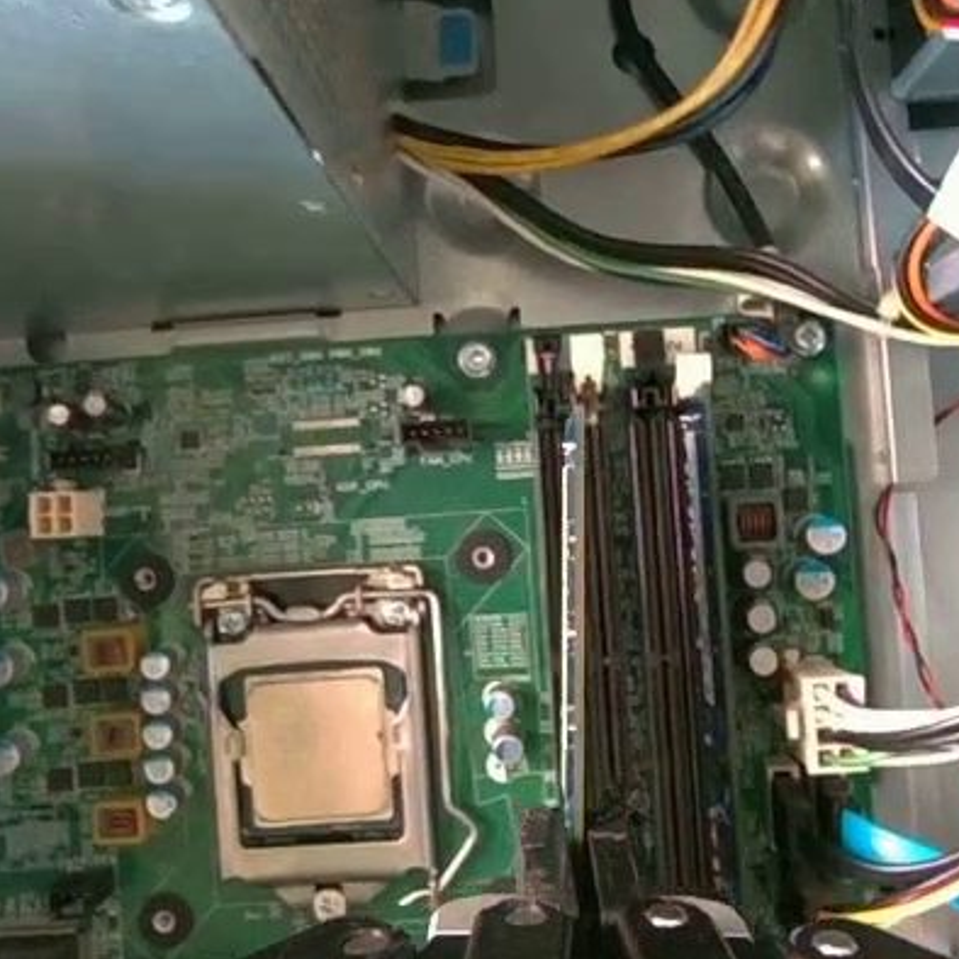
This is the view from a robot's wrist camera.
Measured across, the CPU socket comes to 2 inches.
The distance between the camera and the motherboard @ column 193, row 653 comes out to 8 inches.
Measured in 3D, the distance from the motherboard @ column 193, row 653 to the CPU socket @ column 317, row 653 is 1 inch.
